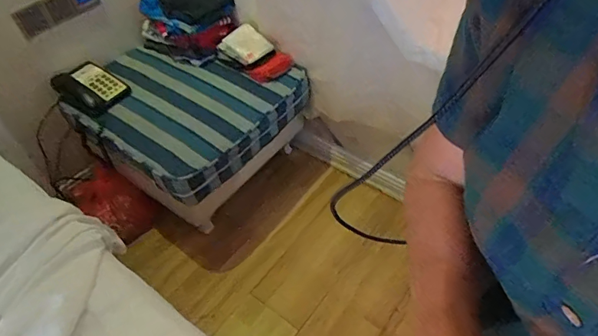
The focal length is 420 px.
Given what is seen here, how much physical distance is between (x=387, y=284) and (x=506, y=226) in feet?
3.755

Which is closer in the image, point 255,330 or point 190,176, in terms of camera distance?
point 190,176

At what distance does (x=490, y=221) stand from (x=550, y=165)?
63mm

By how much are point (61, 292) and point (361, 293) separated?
88.6cm

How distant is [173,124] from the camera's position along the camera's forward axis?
1.354m

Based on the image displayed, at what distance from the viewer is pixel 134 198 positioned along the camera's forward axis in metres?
1.547

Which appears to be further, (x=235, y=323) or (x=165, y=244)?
(x=165, y=244)

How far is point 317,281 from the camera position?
140.6cm

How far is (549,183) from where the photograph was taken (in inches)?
9.34

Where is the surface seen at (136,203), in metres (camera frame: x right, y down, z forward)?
(-0.606, 0.131, 1.554)

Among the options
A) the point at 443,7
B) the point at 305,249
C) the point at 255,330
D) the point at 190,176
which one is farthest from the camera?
the point at 305,249

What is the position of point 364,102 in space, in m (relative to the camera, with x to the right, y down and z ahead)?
(0.217, -0.219, 1.389)

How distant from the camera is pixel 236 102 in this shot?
1.386m

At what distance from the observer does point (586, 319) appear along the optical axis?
0.771ft

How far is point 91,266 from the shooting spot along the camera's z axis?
0.868m

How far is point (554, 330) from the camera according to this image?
0.866 ft

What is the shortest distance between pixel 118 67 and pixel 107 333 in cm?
107.1

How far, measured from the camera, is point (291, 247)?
1.491 metres

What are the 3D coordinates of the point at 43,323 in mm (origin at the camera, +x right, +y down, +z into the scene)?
(-446, 271, 727)

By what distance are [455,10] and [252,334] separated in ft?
3.601

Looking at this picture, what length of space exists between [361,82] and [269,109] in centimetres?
31.2

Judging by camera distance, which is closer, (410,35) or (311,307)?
(410,35)

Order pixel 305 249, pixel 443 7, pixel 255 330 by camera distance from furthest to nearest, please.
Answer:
1. pixel 305 249
2. pixel 255 330
3. pixel 443 7
